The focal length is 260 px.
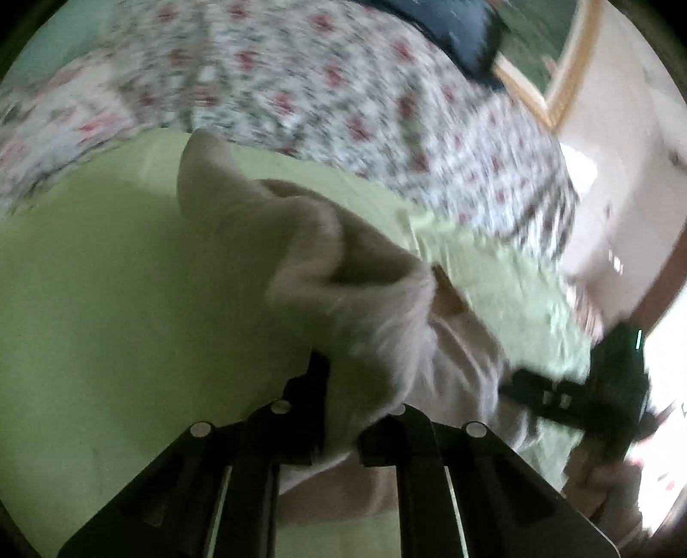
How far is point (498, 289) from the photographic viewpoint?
47.7 centimetres

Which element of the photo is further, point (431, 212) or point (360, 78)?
point (431, 212)

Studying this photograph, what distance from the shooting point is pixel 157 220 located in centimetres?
24.4

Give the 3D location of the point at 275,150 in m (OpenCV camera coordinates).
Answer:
(-0.123, -0.260, 0.452)

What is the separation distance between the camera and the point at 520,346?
383mm

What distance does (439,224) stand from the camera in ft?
1.800

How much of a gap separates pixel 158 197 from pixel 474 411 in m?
0.456

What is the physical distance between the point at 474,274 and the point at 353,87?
1.396 feet

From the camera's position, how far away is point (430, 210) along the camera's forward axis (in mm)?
585

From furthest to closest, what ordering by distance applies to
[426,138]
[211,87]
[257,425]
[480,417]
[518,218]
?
[518,218]
[426,138]
[211,87]
[480,417]
[257,425]

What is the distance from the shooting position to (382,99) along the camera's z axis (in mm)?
398

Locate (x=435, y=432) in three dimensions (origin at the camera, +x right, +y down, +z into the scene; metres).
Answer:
(0.030, 0.046, 0.069)

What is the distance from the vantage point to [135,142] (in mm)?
295

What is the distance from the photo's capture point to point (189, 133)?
368 mm

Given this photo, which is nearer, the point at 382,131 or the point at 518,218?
the point at 382,131

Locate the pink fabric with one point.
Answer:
(343,292)

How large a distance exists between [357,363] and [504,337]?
41.5cm

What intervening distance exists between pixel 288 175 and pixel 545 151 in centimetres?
78.4
